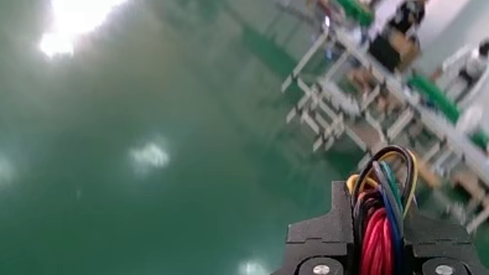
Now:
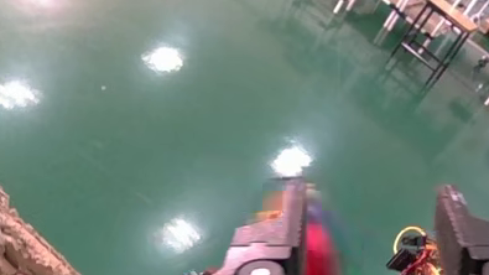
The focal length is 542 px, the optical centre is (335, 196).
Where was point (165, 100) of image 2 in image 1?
[136, 212]
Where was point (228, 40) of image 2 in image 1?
[209, 162]
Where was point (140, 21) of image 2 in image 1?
[130, 134]
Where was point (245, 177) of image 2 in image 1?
out of view
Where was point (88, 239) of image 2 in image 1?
out of view
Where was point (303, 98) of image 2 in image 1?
[270, 226]
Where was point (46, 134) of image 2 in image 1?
[13, 231]
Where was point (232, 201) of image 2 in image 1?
out of view
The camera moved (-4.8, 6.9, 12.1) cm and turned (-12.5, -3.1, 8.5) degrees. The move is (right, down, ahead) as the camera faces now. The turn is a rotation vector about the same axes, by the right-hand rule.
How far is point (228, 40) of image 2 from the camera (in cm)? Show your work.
In image 1: (209, 162)
Lens distortion: small
Without the rotation = (209, 162) rotated by (12.5, 3.1, -8.5) degrees = (223, 59)
Parallax in y = 59 - 40 = 19 px
Pixels from centre = 59 - 196 = -137 px
Depth = (focal length · move down - pixels from centre · move ahead) / parallax = (542 · 6.9 - (-137) · 12.1) / 19 = (3739.8 - (-1657.7)) / 19 = 5397.5 / 19 = 284.1 cm
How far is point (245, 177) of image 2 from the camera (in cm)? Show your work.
In image 1: out of view, so can't triangulate
Depth ≈ 209.7 cm
